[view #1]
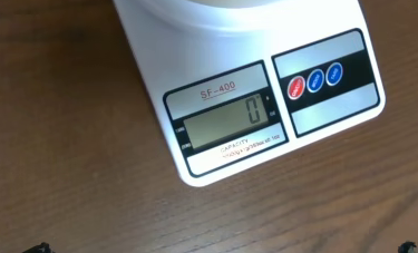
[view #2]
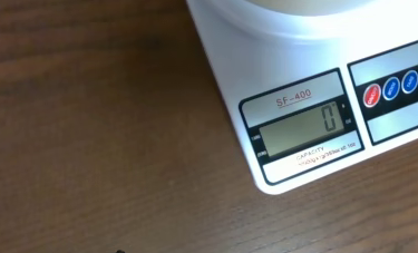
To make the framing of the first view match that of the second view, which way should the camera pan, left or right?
Left.
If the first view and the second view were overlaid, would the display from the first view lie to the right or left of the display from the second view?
Left.
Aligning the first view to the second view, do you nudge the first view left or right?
Right.
